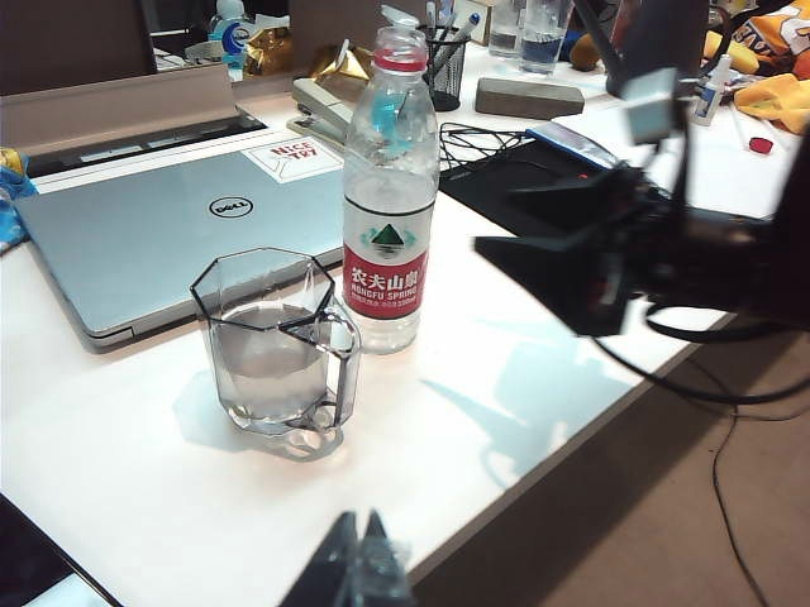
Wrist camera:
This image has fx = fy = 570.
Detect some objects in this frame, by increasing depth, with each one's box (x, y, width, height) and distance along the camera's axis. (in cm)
1. clear glass mug: [191, 248, 170, 188]; 32.5 cm
2. clear plastic water bottle: [343, 27, 96, 327]; 34.9 cm
3. silver Dell laptop: [15, 147, 328, 201]; 48.3 cm
4. black mouse pad: [439, 140, 165, 96]; 67.1 cm
5. gray stapler: [287, 78, 65, 70]; 71.8 cm
6. red bottle cap: [749, 137, 24, 17]; 81.6 cm
7. black mesh pen holder: [420, 27, 50, 84]; 84.8 cm
8. gray rectangular block: [475, 78, 110, 42]; 84.8 cm
9. white glue bottle: [692, 54, 40, 71]; 86.9 cm
10. orange cloth: [734, 73, 76, 61]; 91.6 cm
11. blue white plastic bottle: [209, 0, 45, 70]; 94.4 cm
12. clear drinking glass: [520, 0, 53, 75]; 96.3 cm
13. clear drinking glass: [489, 0, 37, 58]; 103.5 cm
14. orange cloth: [734, 0, 76, 80]; 107.7 cm

